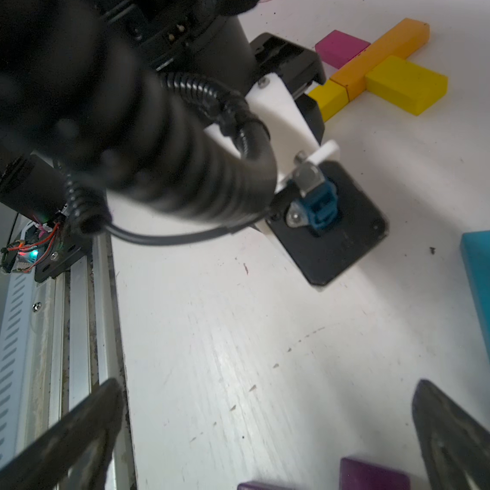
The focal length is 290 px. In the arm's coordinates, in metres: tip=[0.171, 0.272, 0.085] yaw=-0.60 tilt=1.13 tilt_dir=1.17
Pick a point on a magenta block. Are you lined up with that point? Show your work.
Magenta block: pixel (354, 472)
Where the gripper would land if lowered vertically: (319, 418)
Offset right in the image: about 0.015 m
Offset up in the image: about -0.021 m
Image right, in the arm's axes = (cos(yaw), sin(yaw)) = (cos(-0.60), sin(-0.60)) = (0.825, -0.565)
Image up, in the arm's axes = (-sin(yaw), cos(yaw)) = (0.565, 0.825)
Move = offset right * image right + offset up * image up = 0.015 * (0.825, -0.565) + (-0.021) * (0.565, 0.825) = (0.001, -0.026) m
Goal = tip + move = (0.171, 0.272) + (0.001, -0.026) = (0.172, 0.246) m
Distance to move = sqrt(0.001^2 + (-0.026)^2) = 0.026 m
Lined up (within 0.02 m)? 0.026 >= 0.02, so no
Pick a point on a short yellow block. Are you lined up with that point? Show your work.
Short yellow block: pixel (409, 85)
Where the gripper would land if lowered vertically: (319, 418)
Offset right in the image: about 0.102 m
Offset up in the image: about 0.209 m
Image right, in the arm's axes = (cos(yaw), sin(yaw)) = (cos(-0.60), sin(-0.60)) = (0.825, -0.565)
Image up, in the arm's axes = (-sin(yaw), cos(yaw)) = (0.565, 0.825)
Move = offset right * image right + offset up * image up = 0.102 * (0.825, -0.565) + 0.209 * (0.565, 0.825) = (0.202, 0.115) m
Goal = tip + move = (0.171, 0.272) + (0.202, 0.115) = (0.373, 0.387) m
Distance to move = sqrt(0.202^2 + 0.115^2) = 0.232 m
Lined up (within 0.02 m)? 0.232 >= 0.02, so no
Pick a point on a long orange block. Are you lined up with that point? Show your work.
Long orange block: pixel (403, 40)
Where the gripper would land if lowered vertically: (319, 418)
Offset right in the image: about 0.113 m
Offset up in the image: about 0.267 m
Image right, in the arm's axes = (cos(yaw), sin(yaw)) = (cos(-0.60), sin(-0.60)) = (0.825, -0.565)
Image up, in the arm's axes = (-sin(yaw), cos(yaw)) = (0.565, 0.825)
Move = offset right * image right + offset up * image up = 0.113 * (0.825, -0.565) + 0.267 * (0.565, 0.825) = (0.244, 0.156) m
Goal = tip + move = (0.171, 0.272) + (0.244, 0.156) = (0.415, 0.428) m
Distance to move = sqrt(0.244^2 + 0.156^2) = 0.290 m
Lined up (within 0.02 m)? 0.290 >= 0.02, so no
